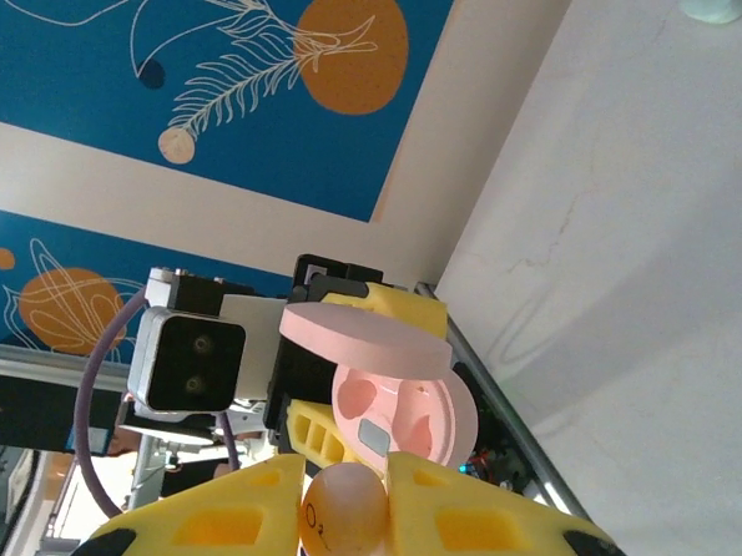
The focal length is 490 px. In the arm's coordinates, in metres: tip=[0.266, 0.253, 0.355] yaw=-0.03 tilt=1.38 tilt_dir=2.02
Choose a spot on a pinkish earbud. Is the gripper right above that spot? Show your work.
Pinkish earbud: at (343, 517)
Going straight down, the gripper lands: right of the picture
Offset right in the picture ≈ 0.010 m (measured parallel to the ground, though from here the point appears left of the landing spot)
Offset up in the picture ≈ -0.010 m
Picture right, in the arm's axes = (cos(yaw), sin(yaw)) = (cos(-0.03), sin(-0.03)) = (1.000, -0.030)
Picture up, in the arm's axes = (-sin(yaw), cos(yaw)) = (0.030, 1.000)
Move = offset right * picture right + offset up * picture up = 0.010 * (1.000, -0.030) + (-0.010) * (0.030, 1.000) = (0.010, -0.010) m
Goal = tip + move = (0.266, 0.253) + (0.010, -0.010) = (0.276, 0.243) m
Distance to move = sqrt(0.010^2 + (-0.010)^2) = 0.014 m
Lined up (within 0.02 m)? 0.014 < 0.02, so yes
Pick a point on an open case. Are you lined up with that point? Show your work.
Open case: at (398, 417)
Going straight down, the gripper lands: right of the picture
Offset right in the picture ≈ -0.039 m
Offset up in the picture ≈ 0.031 m
Picture right, in the arm's axes = (cos(yaw), sin(yaw)) = (cos(-0.03), sin(-0.03)) = (1.000, -0.030)
Picture up, in the arm's axes = (-sin(yaw), cos(yaw)) = (0.030, 1.000)
Move = offset right * picture right + offset up * picture up = -0.039 * (1.000, -0.030) + 0.031 * (0.030, 1.000) = (-0.038, 0.032) m
Goal = tip + move = (0.266, 0.253) + (-0.038, 0.032) = (0.228, 0.285) m
Distance to move = sqrt((-0.038)^2 + 0.032^2) = 0.050 m
Lined up (within 0.02 m)? 0.050 >= 0.02, so no
